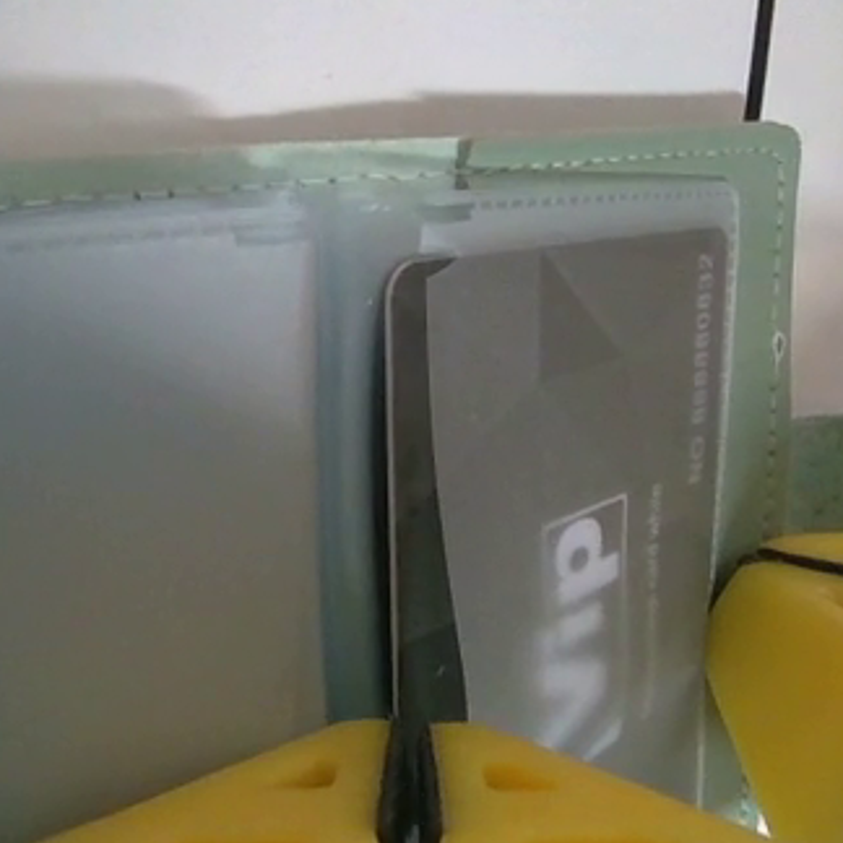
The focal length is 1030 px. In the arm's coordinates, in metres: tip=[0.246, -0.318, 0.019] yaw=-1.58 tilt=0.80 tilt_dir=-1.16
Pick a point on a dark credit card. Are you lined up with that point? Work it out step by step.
Dark credit card: at (573, 441)
Going straight down, the gripper lands at: (346, 732)
Gap right in the picture ≈ 0.022 m
Gap up in the picture ≈ 0.027 m
Picture right, in the arm's axes = (cos(yaw), sin(yaw)) = (cos(-1.58), sin(-1.58)) = (-0.009, -1.000)
Picture up, in the arm's axes = (-sin(yaw), cos(yaw)) = (1.000, -0.009)
Move = gap right × picture right + gap up × picture up = 0.022 × (-0.009, -1.000) + 0.027 × (1.000, -0.009) = (0.027, -0.022) m
Goal = tip + move = (0.246, -0.318) + (0.027, -0.022) = (0.273, -0.340) m
Distance to move = √(0.027² + (-0.022)²) = 0.035 m
Lined up (within 0.02 m)? 0.035 ≥ 0.02, so no
